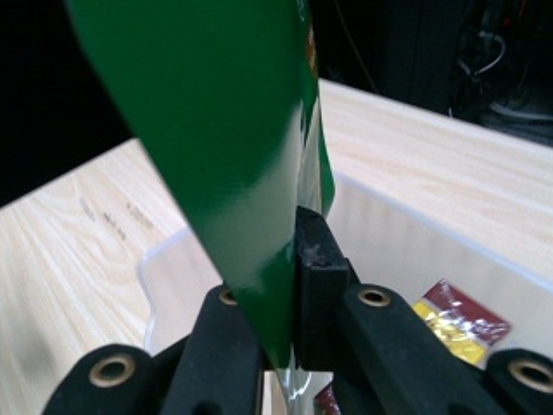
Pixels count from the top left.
Are the camera and the spot at column 387, row 82 separated by more than 0.58 meters? (Y/N)
Y
Tell me if the spot at column 393, row 51 is nearer to the camera than 2 meters. (Y/N)
Y
delta depth the spot at column 526, row 102 vs the spot at column 381, row 23? (Unit: m)
0.30 meters
I'd like to know how much farther the spot at column 85, row 338 is than the spot at column 477, row 324 from where the camera is. (Unit: m)
0.15 meters
please estimate depth for the spot at column 362, row 75
(Unit: m)
1.33 meters
Straight-line distance, the spot at column 393, row 51 to the spot at column 362, row 75? (Unit: m)
0.13 meters
